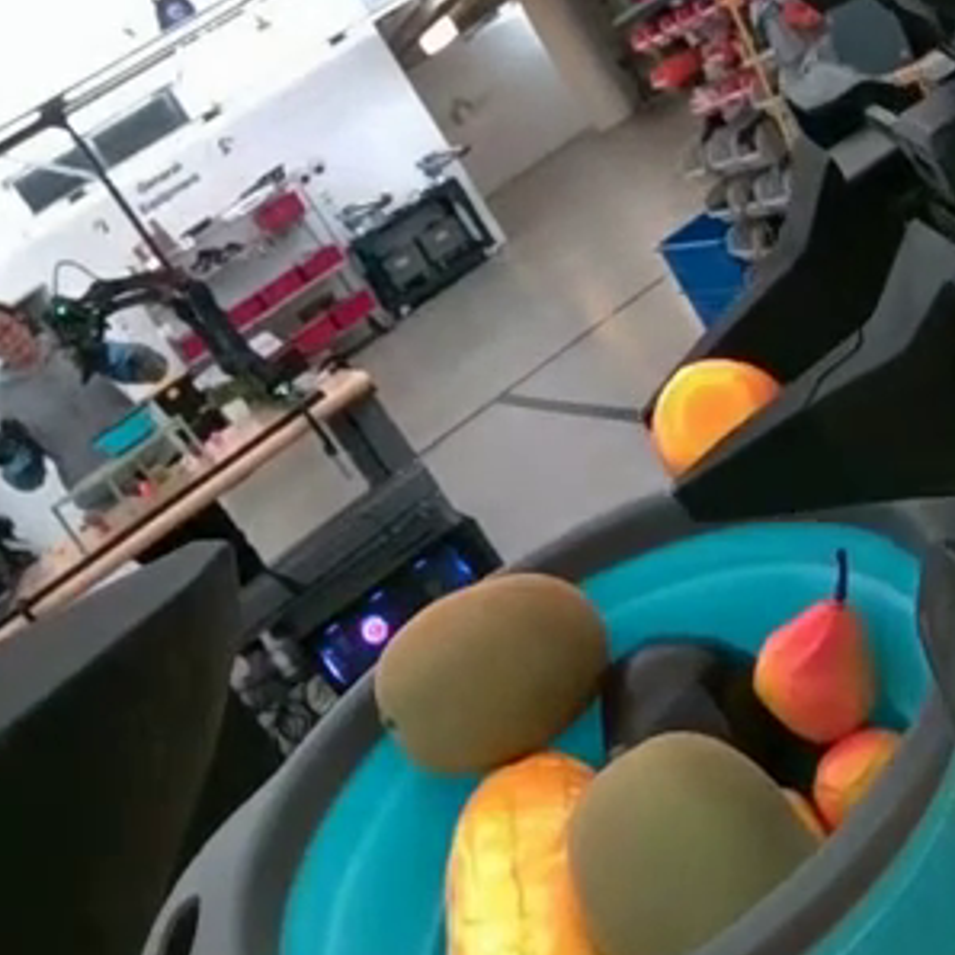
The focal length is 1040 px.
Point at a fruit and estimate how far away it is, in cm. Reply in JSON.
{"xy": [495, 661], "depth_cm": 29.4}
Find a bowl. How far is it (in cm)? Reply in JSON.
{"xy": [302, 905], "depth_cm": 27.9}
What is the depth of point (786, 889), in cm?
16.6
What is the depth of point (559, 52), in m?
5.41
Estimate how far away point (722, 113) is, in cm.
344.4
